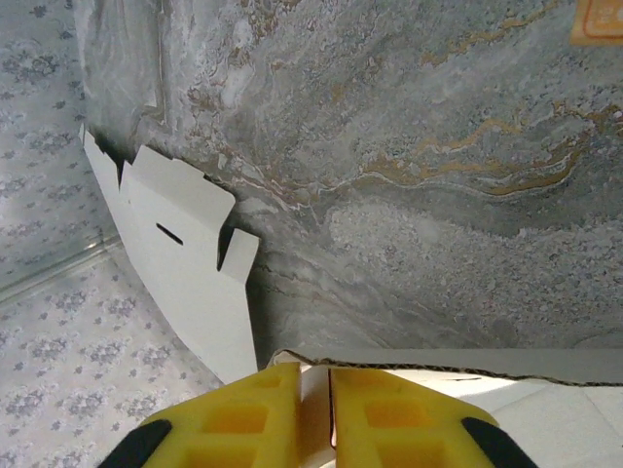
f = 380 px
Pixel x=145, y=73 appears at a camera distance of 29 cm.
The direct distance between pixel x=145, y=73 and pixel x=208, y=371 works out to 46 cm.
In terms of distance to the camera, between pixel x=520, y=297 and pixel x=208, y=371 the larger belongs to pixel x=208, y=371.
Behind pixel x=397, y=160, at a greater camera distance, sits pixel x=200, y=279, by 15 cm.
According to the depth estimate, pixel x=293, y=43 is 17 cm from the camera.
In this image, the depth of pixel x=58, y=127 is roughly 46 cm.
